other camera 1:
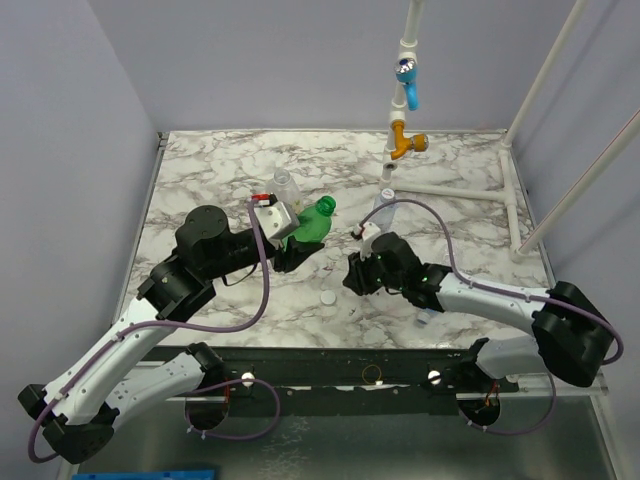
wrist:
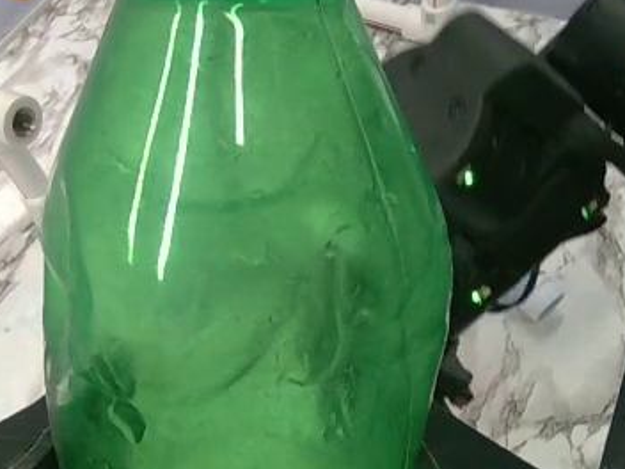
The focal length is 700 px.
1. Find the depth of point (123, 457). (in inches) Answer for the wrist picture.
3.1 in
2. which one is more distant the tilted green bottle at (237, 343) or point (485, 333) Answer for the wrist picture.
Point (485, 333)
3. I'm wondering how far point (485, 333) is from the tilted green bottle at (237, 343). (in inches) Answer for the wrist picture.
18.7 in
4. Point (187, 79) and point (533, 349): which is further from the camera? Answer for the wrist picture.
Point (533, 349)
